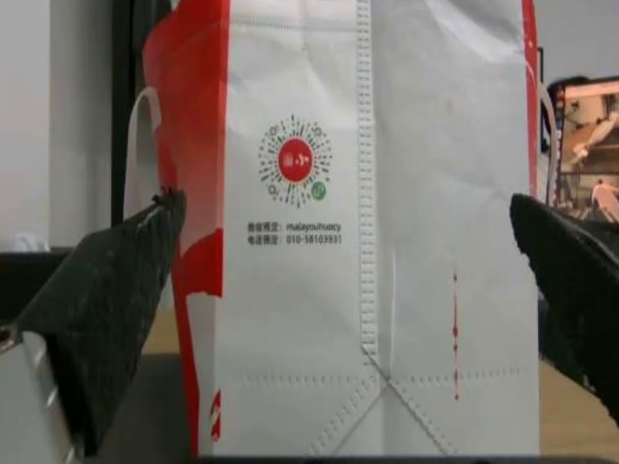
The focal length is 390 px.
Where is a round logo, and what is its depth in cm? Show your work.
Pixel: (297, 159)
Endpoints: (277, 160), (313, 160)
Apparent size = 313 - 277 = 36 px
True size ≈ 2.2 cm
Distance from the camera = focal length × true size / apparent size = 390 × 2.2 / 36 = 23.8 cm
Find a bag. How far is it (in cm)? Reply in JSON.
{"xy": [347, 129], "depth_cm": 25.3}
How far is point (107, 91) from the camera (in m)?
1.024
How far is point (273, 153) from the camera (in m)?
0.248
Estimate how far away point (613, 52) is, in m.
2.964
